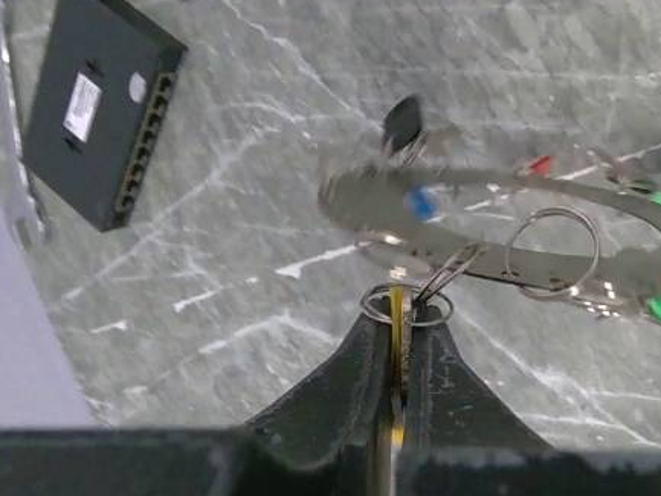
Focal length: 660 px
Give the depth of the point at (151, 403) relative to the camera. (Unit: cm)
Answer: 59.6cm
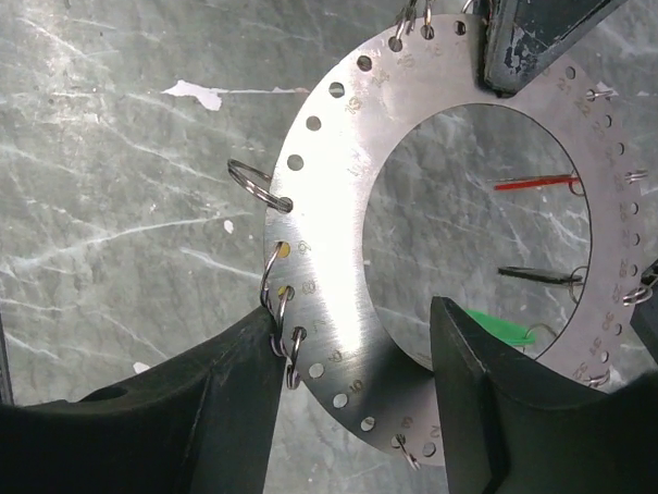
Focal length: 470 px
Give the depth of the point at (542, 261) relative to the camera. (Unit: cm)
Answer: 35.0cm
